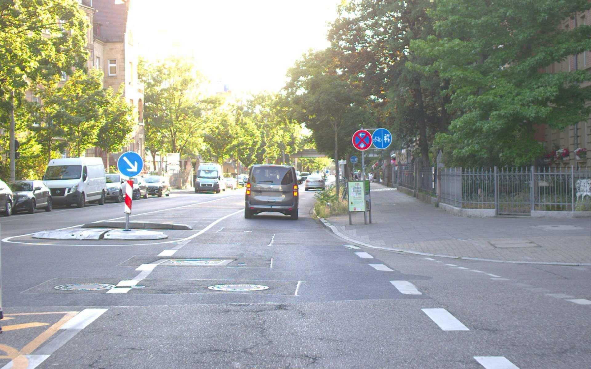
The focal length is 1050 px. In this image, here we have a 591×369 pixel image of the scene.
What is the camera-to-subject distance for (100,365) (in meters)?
8.19

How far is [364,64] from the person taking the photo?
4903 centimetres

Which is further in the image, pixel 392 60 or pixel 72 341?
pixel 392 60

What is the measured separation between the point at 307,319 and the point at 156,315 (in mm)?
1643

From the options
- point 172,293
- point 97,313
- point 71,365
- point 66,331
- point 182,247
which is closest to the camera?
point 71,365

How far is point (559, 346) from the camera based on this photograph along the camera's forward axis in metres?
9.14

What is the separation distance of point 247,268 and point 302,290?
3155 millimetres

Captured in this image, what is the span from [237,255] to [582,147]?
26546mm

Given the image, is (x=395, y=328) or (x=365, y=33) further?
(x=365, y=33)

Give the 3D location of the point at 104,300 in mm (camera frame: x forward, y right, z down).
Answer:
(12545, -2250, 1418)

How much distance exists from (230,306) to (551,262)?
782cm

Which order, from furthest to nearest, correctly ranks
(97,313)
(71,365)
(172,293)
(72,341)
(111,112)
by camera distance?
(111,112), (172,293), (97,313), (72,341), (71,365)

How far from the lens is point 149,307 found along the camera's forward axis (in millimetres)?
11917

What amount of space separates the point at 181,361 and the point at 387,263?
979cm

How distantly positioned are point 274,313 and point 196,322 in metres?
1.05

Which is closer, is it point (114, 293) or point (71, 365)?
point (71, 365)

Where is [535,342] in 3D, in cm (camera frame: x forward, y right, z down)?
(933, 214, 142)

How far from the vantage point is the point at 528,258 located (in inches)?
733

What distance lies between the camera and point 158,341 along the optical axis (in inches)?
371

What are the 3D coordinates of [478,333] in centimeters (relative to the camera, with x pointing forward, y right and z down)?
(994, 175, 143)

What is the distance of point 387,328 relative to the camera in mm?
10141

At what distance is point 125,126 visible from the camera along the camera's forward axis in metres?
68.2

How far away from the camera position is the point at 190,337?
380 inches
